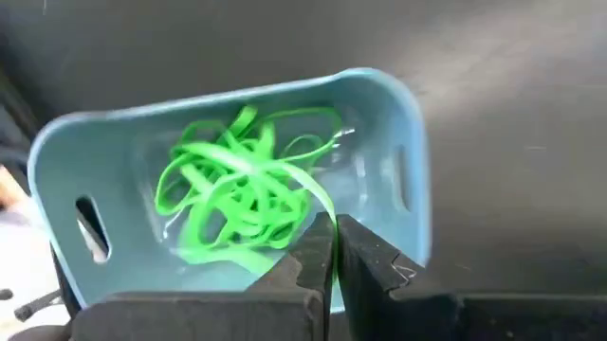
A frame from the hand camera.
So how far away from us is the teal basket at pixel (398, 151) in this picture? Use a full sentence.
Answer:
In this image, the depth of the teal basket at pixel (398, 151) is roughly 15.3 centimetres.
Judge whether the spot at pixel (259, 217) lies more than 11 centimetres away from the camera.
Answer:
Yes.
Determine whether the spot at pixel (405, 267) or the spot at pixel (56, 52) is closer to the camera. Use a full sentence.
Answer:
From the camera's viewpoint, the closer of the spot at pixel (405, 267) and the spot at pixel (56, 52) is the spot at pixel (405, 267).
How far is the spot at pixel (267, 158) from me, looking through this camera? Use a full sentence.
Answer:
The distance between the lens and the spot at pixel (267, 158) is 15.4 centimetres.
